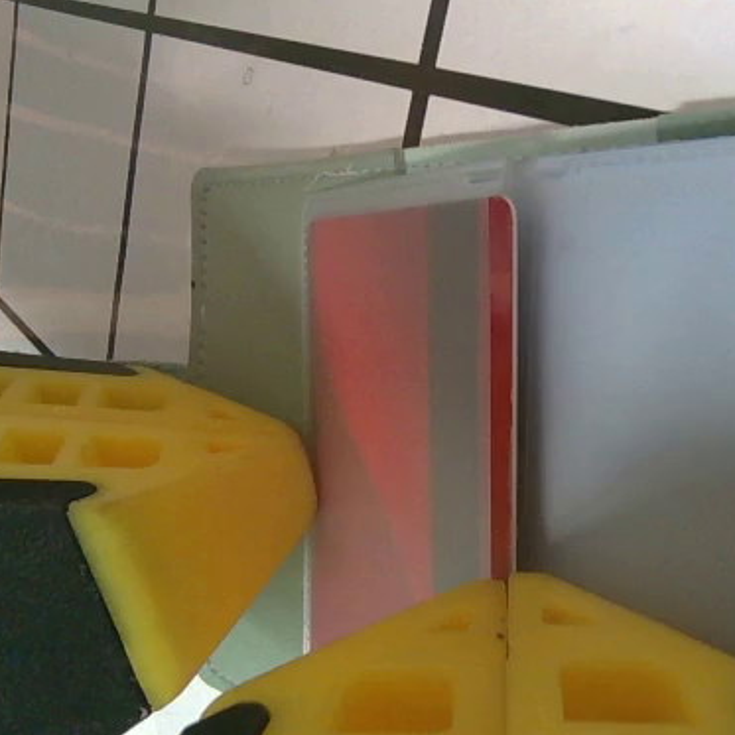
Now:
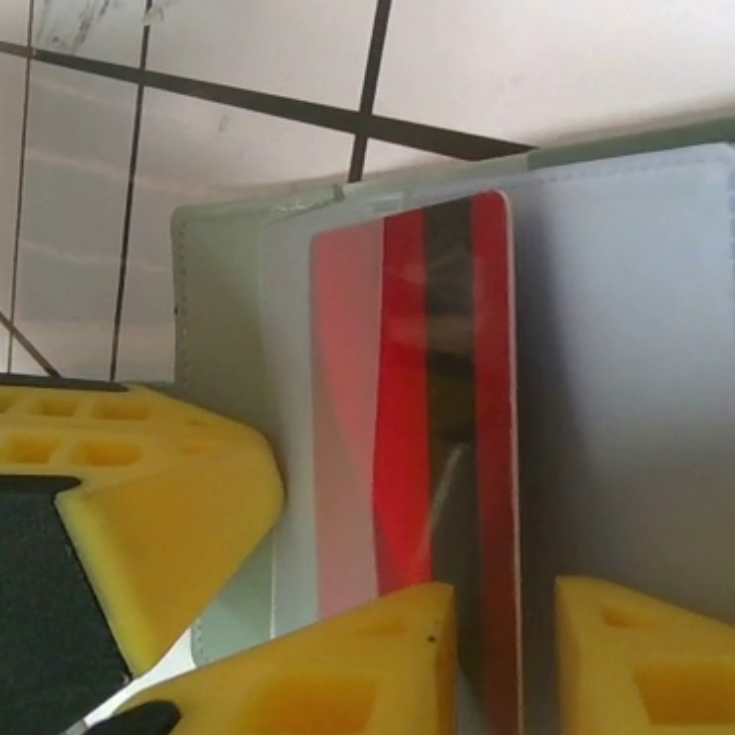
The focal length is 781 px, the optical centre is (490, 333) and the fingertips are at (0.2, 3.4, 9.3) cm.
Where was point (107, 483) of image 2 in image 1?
[127, 491]
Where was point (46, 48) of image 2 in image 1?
out of view
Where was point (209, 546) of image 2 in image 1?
[238, 558]
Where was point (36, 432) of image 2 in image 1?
[36, 425]
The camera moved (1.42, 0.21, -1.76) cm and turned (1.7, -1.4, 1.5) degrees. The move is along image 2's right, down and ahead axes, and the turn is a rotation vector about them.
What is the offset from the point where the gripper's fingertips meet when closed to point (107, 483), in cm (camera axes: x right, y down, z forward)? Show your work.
In image 1: (127, 491)
Lens distortion: small
Without the rotation = (127, 491) rotated by (-1.7, 1.4, -1.5) degrees = (152, 523)
Parallax in x = 152 - 107 = 45 px
Pixels from centre = 152 - 490 = -338 px
Depth = (focal length * move right - pixels from centre * move ahead) / parallax = (781 * 1.42 - (-338) * (-1.76)) / 45 = (1109.02 - 594.88) / 45 = 514.14 / 45 = 11.4 cm
Right of the camera = (x - centre x) * depth / focal length = (107 - 490) * 11.4 / 781 = -5.6 cm
Down from the camera = (y - centre y) * depth / focal length = (483 - 333) * 11.4 / 781 = 2.2 cm
Offset = (right, down, depth) - fingertips = (-5.6, 2.2, 11.4) - (0.2, 3.4, 9.3) = (-5.8, -1.2, 2.1) cm
Between the fingers? no
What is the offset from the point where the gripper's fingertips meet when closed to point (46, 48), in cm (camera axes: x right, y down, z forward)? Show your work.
In image 1: out of view, so can't triangulate
Depth by eye ~ 25.3 cm
Right of the camera ~ -14.6 cm
Down from the camera ~ -9.4 cm
Offset = (right, down, depth) - fingertips = (-14.6, -9.4, 25.3) - (0.2, 3.4, 9.3) = (-14.8, -12.8, 16.0) cm
Between the fingers? no
